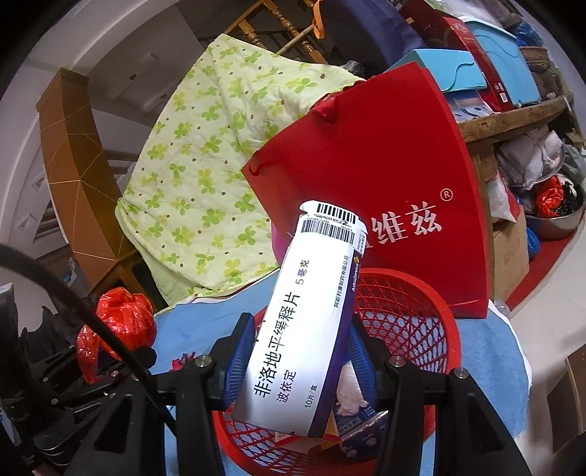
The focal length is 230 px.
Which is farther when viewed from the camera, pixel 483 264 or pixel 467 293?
pixel 467 293

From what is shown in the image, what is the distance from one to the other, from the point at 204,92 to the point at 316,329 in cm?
136.7

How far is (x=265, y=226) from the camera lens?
1038 mm

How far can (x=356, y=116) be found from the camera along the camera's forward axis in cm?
17.4

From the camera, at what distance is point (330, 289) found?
0.11 metres

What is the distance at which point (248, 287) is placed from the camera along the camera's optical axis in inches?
36.46

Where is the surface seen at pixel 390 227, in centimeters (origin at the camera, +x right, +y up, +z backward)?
(10.3, 3.4, -23.2)

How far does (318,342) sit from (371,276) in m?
0.17

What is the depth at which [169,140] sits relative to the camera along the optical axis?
3.238 feet

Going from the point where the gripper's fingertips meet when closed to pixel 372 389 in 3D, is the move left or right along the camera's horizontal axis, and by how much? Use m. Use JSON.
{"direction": "right", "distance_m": 0.026}

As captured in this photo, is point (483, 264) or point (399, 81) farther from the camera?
point (483, 264)

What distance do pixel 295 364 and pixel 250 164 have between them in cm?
27.0

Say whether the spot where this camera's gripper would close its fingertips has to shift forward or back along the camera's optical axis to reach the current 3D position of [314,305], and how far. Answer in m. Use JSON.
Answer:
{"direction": "back", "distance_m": 0.027}

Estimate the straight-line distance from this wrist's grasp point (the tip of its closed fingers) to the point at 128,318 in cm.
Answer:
14.1

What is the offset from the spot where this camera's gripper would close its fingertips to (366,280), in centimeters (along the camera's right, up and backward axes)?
(8.0, 1.1, -12.3)

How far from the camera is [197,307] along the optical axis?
82.9 cm

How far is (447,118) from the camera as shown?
13.8cm

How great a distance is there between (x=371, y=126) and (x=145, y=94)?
3488mm

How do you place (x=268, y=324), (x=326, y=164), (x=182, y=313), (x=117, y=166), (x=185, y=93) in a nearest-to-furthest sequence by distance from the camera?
1. (x=268, y=324)
2. (x=326, y=164)
3. (x=182, y=313)
4. (x=185, y=93)
5. (x=117, y=166)

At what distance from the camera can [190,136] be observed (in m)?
0.98

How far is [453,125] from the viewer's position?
0.475ft

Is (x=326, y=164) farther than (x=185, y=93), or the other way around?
(x=185, y=93)

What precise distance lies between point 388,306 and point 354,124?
0.20 m

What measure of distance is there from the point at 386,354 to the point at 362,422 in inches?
6.57

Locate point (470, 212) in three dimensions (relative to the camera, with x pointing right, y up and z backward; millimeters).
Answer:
(176, 47, -175)

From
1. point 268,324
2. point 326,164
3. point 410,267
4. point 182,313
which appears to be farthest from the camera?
point 182,313

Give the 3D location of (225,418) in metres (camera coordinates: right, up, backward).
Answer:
(-0.067, -0.150, -0.164)
